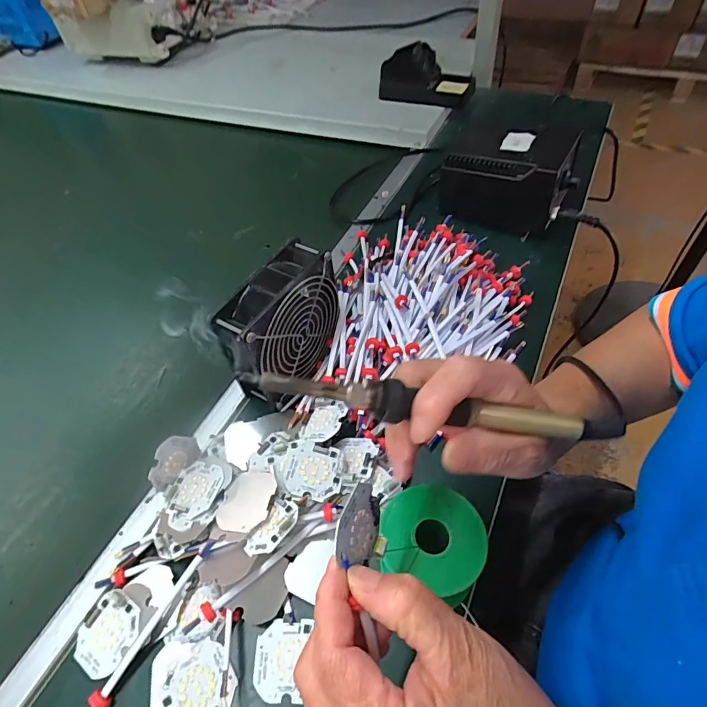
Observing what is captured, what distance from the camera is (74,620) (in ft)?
1.07

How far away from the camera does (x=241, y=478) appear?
0.36m

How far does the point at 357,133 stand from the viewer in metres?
0.73

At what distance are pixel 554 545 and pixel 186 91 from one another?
50.83 inches

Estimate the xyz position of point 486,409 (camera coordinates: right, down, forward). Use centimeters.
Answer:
(6.9, 2.9, 23.0)

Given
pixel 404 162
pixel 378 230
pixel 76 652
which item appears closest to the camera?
pixel 76 652

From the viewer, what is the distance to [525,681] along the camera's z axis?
186mm

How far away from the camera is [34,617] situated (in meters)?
0.34

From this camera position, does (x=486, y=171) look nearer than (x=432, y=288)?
No

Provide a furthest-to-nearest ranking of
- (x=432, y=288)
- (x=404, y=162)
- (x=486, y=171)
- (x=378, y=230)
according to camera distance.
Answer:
(x=404, y=162) > (x=378, y=230) > (x=486, y=171) > (x=432, y=288)

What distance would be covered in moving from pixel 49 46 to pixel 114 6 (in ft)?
1.41

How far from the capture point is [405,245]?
502mm

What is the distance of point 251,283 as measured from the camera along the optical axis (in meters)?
0.37

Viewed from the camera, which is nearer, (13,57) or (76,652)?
(76,652)

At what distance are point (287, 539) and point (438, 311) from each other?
25.4 cm

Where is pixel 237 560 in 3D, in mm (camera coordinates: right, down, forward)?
(-84, 150, 321)

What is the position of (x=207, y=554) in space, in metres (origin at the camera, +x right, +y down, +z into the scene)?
(-0.110, 0.152, 0.333)

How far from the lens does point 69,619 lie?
32.9 cm

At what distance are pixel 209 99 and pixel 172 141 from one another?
32.4cm

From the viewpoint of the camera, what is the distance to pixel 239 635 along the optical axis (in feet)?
1.03

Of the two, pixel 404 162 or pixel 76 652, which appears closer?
pixel 76 652

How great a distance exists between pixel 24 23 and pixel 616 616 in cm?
163.9
